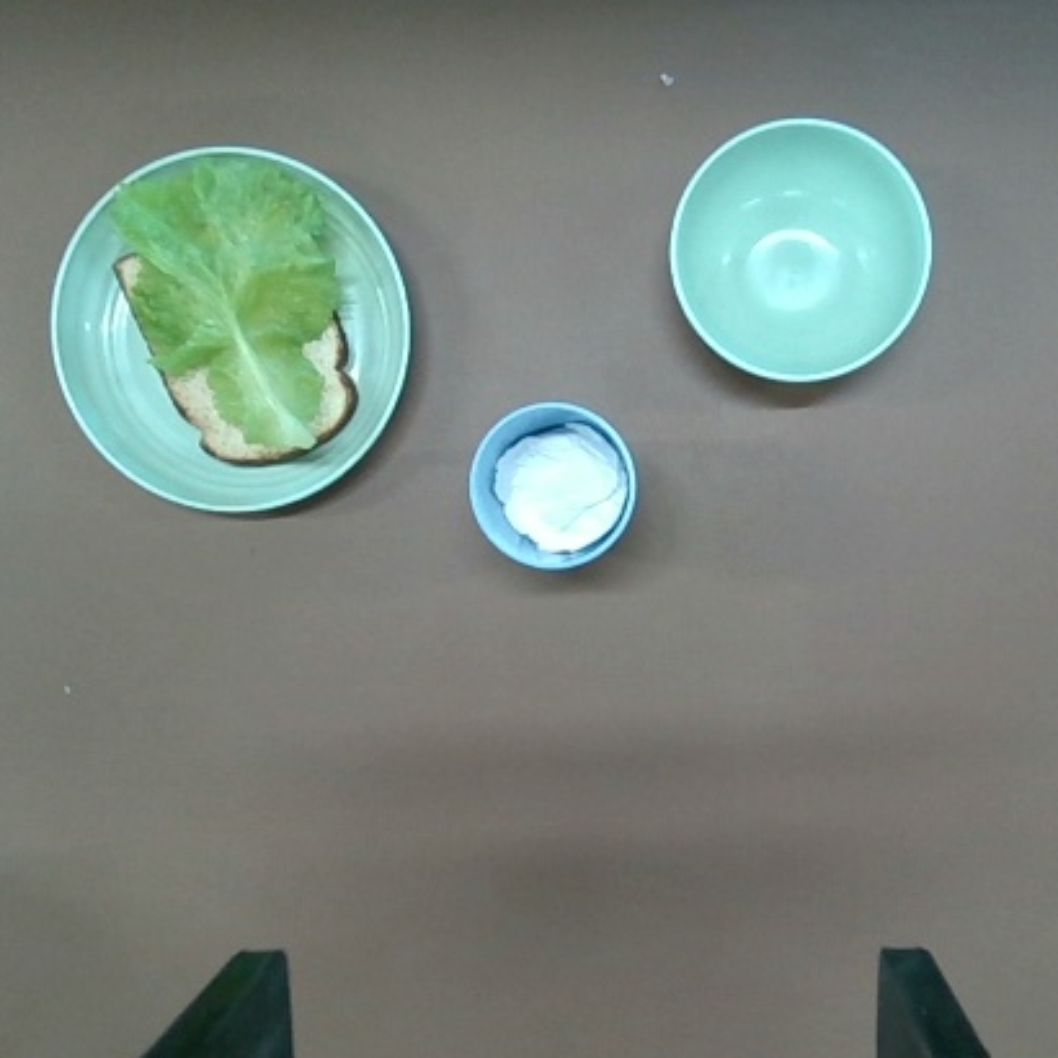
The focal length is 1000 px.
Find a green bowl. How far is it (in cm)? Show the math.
Position in the image: (801, 249)
Endpoints: (669, 250), (930, 250)
Size in the image = 930 - 669 = 261 px
Real size ≈ 13.5 cm
Distance = focal length × real size / size in the image = 1000 × 13.5 / 261 = 51.7 cm
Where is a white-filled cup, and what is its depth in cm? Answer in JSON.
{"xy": [553, 483], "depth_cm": 52.9}
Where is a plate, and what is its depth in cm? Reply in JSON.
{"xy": [96, 380], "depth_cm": 55.6}
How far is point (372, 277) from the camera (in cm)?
56.2
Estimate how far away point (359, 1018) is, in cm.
59.9
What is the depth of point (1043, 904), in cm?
59.0
